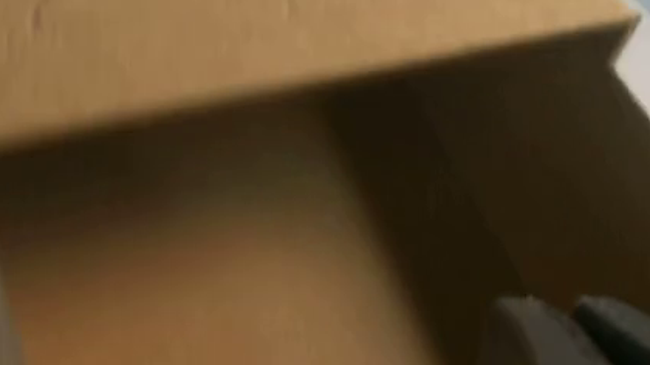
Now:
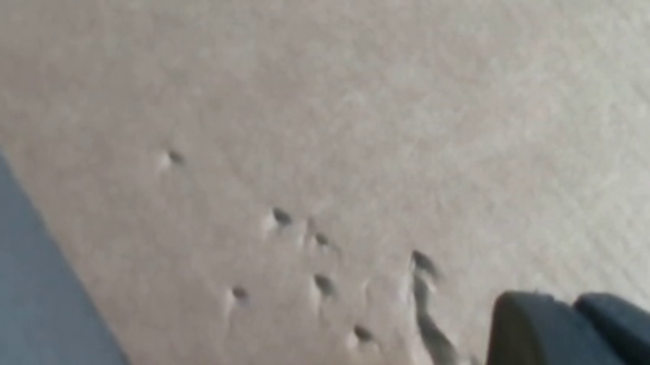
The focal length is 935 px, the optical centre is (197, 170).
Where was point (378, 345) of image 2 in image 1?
[27, 25]
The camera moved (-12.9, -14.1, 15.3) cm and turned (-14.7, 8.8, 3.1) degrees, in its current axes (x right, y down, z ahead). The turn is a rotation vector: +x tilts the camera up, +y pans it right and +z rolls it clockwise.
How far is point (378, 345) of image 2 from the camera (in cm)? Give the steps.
Same point in image 1: (27, 25)
Lens distortion: small
With the camera's turn undone = (27, 25) rotated by (14.7, -8.8, -3.1) degrees = (-163, -235)
Parallax in y = -235 - 345 = -580 px
Pixels from centre = -235 - 170 = -405 px
Depth = (focal length * move down - pixels from centre * move ahead) / parallax = (935 * (-14.1) - (-405) * 15.3) / (-580) = (-13183.5 - (-6196.5)) / (-580) = -6987 / (-580) = 12.0 cm
